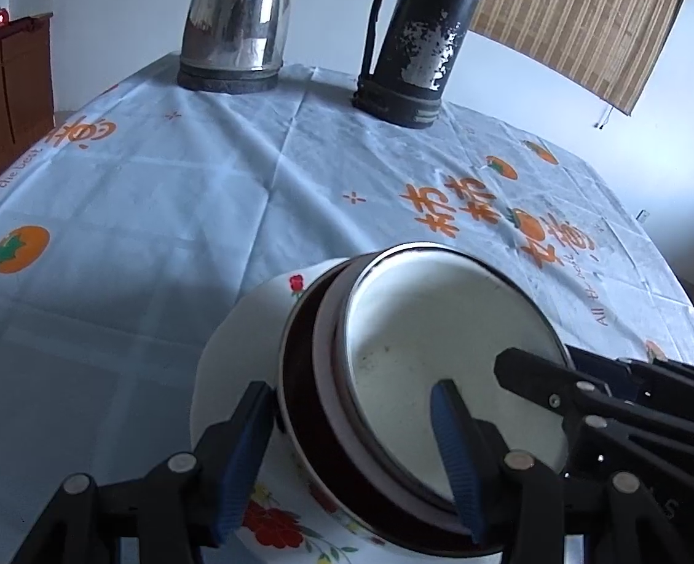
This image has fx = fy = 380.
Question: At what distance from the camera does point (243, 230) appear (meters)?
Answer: About 0.274 m

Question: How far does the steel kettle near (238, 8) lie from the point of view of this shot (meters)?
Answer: About 0.389 m

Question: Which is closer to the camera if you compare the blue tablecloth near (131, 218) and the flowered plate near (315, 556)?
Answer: The flowered plate

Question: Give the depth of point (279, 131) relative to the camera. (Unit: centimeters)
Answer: About 40.3 cm

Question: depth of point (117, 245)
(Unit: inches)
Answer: About 9.2 in

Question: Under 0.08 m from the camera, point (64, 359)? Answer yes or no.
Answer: No

